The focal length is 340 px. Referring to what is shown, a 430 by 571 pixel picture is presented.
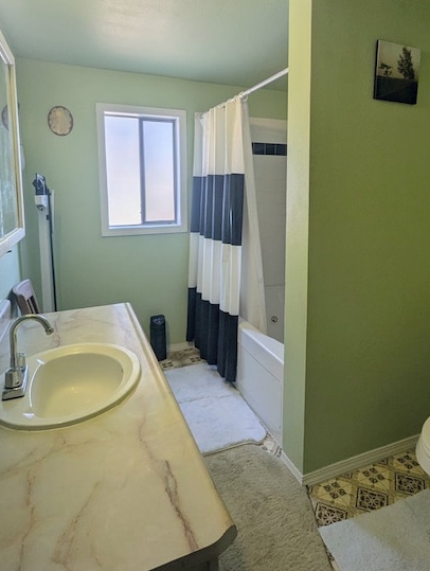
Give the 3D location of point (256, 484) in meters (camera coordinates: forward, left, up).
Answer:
(1.86, -0.22, -0.93)

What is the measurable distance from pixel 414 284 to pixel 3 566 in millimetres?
1856

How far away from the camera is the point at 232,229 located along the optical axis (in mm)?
2383

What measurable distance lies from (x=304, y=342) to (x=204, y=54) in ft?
6.36

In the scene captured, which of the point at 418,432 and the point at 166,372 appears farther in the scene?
the point at 166,372

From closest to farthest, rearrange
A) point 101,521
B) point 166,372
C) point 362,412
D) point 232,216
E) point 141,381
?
1. point 101,521
2. point 141,381
3. point 362,412
4. point 232,216
5. point 166,372

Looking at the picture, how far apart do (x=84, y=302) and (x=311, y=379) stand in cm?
190

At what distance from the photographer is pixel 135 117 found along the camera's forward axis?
2.67 meters

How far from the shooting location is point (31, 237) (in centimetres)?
265

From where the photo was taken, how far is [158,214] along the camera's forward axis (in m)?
3.01

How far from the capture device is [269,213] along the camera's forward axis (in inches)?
108

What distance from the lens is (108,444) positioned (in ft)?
3.04

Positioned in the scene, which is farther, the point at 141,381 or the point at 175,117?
the point at 175,117

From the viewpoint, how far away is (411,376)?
1932mm

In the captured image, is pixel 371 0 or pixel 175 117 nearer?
pixel 371 0

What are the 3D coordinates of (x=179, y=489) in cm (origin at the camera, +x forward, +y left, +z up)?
(79, 6, -39)

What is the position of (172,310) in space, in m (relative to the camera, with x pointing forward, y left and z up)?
(3.16, 0.36, -0.18)

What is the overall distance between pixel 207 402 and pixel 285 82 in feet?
8.63

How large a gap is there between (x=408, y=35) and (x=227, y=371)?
7.62 feet

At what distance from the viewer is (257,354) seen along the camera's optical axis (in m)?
2.27

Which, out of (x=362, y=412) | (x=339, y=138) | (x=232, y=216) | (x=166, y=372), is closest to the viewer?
(x=339, y=138)

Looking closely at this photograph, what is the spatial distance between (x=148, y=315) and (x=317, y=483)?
5.85ft

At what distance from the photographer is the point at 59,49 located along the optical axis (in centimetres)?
209
